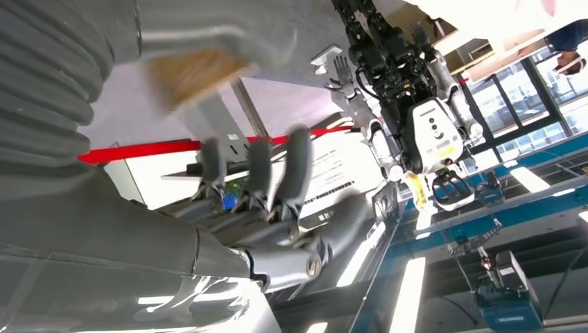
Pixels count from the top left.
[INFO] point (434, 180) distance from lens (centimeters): 189.3
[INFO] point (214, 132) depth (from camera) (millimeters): 1257
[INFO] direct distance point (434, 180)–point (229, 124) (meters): 1.329
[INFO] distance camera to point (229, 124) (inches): 53.5
